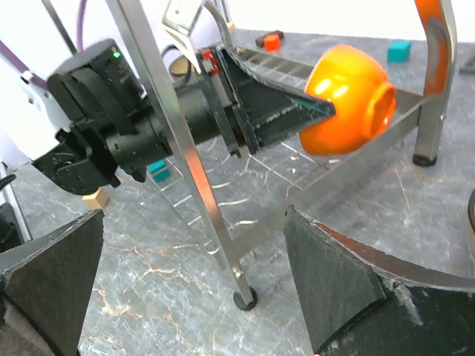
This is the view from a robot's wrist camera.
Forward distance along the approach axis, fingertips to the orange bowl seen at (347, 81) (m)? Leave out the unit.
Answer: 0.170
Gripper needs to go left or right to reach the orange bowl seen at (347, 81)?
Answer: right
